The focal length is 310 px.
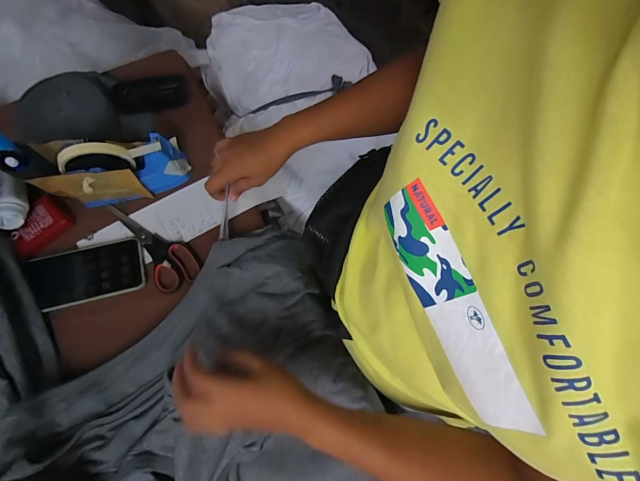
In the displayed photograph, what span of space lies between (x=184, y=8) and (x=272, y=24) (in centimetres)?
61.9

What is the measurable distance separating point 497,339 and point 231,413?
0.241m

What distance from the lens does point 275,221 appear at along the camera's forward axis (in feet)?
2.230

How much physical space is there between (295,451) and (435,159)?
1.232 ft

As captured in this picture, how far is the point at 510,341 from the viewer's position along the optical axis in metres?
0.163

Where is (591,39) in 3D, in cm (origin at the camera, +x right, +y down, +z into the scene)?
(10.9, -8.1, 12.5)

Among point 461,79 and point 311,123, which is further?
point 311,123

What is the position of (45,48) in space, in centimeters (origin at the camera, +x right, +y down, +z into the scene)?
(-51.1, -35.7, 58.0)

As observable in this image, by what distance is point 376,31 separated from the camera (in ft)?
5.020

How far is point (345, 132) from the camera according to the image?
407 millimetres

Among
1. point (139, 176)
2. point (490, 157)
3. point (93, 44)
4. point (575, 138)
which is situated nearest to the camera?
point (575, 138)

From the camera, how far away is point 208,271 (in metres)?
0.427

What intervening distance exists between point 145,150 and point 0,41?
39.9 cm

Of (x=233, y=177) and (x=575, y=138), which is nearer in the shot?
(x=575, y=138)

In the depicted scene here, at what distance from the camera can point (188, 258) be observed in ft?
1.503

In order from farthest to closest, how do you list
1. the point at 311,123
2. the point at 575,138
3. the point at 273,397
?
the point at 311,123, the point at 273,397, the point at 575,138

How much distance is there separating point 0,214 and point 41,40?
1.258 feet

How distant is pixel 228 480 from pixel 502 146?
1.467ft

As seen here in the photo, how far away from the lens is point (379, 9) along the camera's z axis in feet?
4.813

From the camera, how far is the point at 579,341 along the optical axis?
0.135 metres

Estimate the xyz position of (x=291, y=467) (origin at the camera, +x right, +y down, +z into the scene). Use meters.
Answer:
(-0.035, 0.274, 0.376)

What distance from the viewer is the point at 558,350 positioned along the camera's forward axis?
14.0cm

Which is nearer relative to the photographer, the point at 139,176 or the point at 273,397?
the point at 273,397
